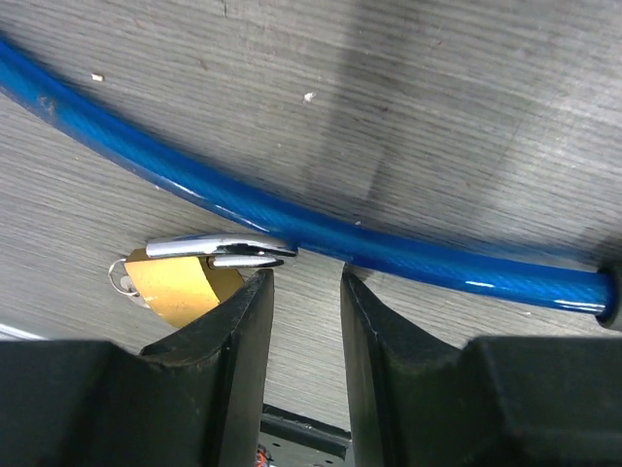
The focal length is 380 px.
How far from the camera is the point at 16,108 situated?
0.431ft

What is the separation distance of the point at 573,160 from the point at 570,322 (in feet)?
0.227

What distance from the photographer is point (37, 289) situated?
0.220m

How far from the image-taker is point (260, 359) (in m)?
0.119

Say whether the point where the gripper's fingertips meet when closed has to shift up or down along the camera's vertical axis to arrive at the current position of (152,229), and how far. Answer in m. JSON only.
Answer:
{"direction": "up", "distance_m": 0.019}

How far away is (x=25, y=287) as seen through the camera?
0.726 feet

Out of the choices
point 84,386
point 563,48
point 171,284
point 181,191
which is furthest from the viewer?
point 171,284

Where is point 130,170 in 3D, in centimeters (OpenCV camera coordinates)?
(-6.0, -2.1, 12.5)

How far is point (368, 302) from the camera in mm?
107

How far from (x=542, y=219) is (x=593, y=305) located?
29mm

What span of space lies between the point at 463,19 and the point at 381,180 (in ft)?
0.152

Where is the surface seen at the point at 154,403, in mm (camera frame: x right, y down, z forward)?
(-20, 21, 47)

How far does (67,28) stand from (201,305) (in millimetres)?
103

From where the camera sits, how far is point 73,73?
0.115 metres

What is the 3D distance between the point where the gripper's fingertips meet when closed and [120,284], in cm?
10.6

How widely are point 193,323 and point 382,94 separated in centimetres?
7.4

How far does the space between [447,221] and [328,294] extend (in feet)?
0.198

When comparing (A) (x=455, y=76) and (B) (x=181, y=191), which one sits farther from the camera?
(B) (x=181, y=191)

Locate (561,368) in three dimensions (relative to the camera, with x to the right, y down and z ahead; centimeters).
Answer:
(2.2, 1.2, 3.4)

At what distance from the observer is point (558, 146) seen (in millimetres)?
96

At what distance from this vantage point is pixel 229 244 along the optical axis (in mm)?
136

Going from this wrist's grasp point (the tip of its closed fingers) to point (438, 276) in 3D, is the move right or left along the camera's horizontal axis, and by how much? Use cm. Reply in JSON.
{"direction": "right", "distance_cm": 4.3}

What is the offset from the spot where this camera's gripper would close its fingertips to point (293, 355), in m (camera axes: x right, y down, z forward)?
(-0.007, 0.046, 0.051)

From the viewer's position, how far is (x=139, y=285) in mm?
159

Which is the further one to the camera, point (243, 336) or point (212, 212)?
point (212, 212)

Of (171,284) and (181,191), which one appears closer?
(181,191)

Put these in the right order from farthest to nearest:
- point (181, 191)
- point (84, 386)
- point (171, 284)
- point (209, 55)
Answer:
1. point (171, 284)
2. point (181, 191)
3. point (209, 55)
4. point (84, 386)
